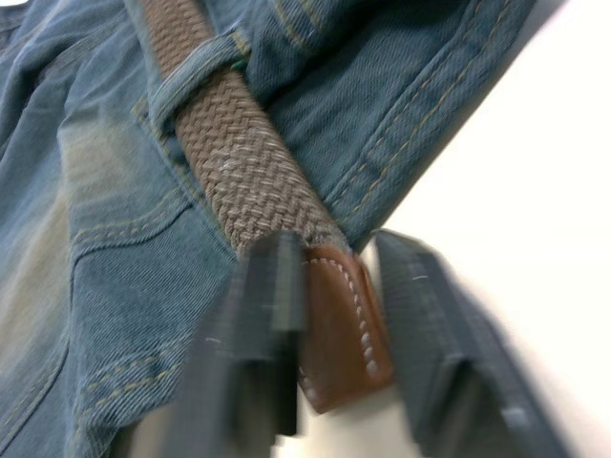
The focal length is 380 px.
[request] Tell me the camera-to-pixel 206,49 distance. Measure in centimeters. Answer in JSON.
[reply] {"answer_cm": 12.2}
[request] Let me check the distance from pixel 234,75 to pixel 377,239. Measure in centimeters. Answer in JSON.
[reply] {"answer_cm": 6.9}
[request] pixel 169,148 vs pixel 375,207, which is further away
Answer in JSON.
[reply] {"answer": "pixel 169,148"}
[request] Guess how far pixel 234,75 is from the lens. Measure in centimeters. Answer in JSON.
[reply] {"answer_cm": 11.9}
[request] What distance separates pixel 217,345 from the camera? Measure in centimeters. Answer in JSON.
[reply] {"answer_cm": 6.1}
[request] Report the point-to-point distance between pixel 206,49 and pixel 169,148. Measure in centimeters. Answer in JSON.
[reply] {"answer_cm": 3.6}
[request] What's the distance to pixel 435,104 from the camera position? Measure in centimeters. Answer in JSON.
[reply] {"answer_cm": 10.2}
